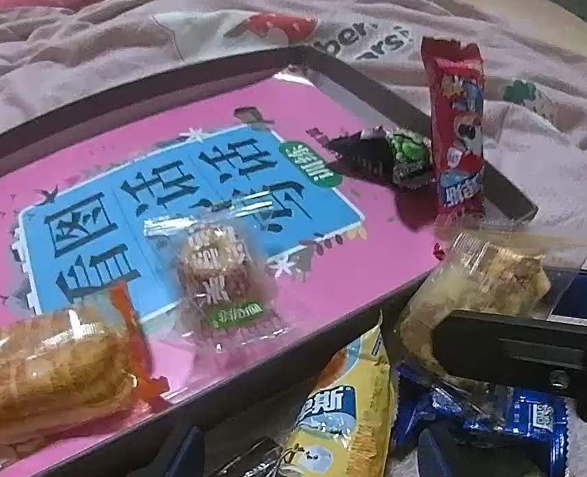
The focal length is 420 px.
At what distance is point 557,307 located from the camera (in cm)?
13.8

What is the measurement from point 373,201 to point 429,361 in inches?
4.59

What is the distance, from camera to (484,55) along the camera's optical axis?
36.5cm

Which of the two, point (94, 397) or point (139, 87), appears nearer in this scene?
point (94, 397)

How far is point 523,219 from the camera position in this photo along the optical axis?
0.625 ft

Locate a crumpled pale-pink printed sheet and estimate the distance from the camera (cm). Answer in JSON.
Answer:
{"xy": [563, 160], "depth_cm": 27.9}

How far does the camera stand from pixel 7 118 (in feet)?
0.93

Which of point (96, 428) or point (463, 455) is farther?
point (96, 428)

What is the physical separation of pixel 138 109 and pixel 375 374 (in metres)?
0.24

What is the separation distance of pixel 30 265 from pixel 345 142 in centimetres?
18.3

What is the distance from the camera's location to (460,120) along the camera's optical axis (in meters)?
0.18

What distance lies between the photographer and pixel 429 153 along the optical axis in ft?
0.73

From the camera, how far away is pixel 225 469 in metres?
0.12

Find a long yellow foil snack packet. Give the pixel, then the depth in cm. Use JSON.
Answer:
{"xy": [337, 469], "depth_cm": 10.1}

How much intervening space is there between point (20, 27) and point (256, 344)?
1.719 feet

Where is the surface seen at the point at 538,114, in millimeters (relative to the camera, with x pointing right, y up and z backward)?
(212, 121, -322)

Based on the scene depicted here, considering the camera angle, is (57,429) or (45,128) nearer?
(57,429)

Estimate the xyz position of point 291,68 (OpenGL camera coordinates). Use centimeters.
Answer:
(-0.3, 13.7, -32.0)

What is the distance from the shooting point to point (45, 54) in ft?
1.13
